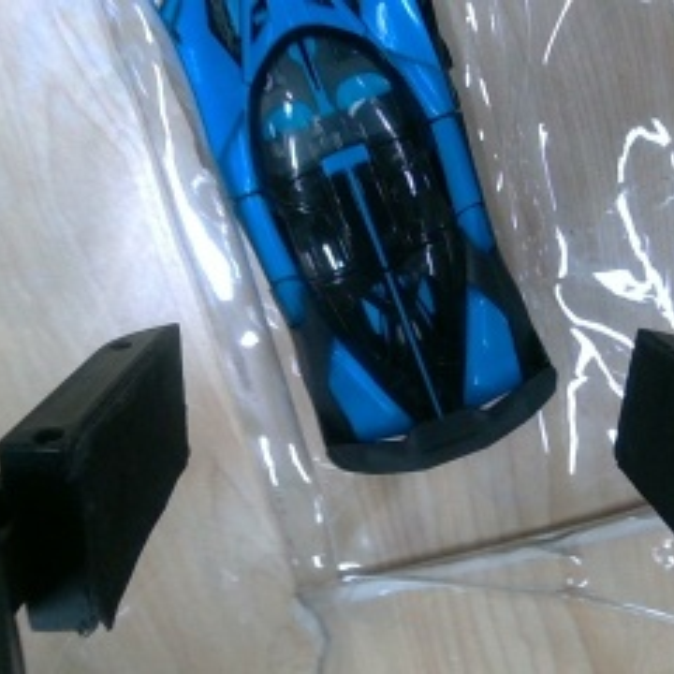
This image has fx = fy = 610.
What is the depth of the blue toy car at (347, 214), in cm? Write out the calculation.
Real size ≈ 6.3 cm
Edges: (252, 249), (474, 168)
Apparent size = √((474 - 252)² + (249 - 168)²) = 236 px
Depth = focal length × real size / apparent size = 610 × 6.3 / 236 = 16.3 cm
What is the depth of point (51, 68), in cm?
16.9
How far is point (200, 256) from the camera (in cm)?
18.9
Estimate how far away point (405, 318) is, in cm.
16.7
